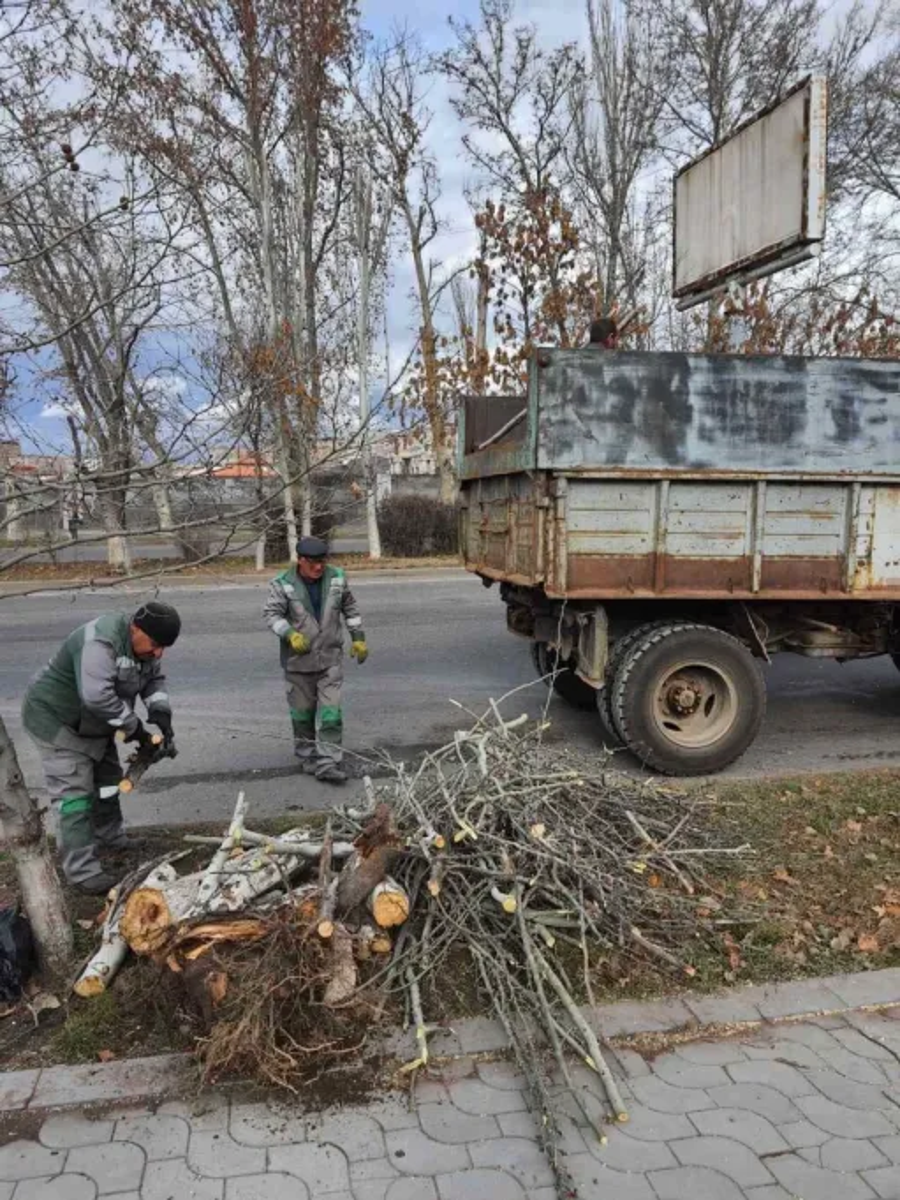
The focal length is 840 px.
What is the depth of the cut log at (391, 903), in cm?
297.5
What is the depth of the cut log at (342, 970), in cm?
277.5
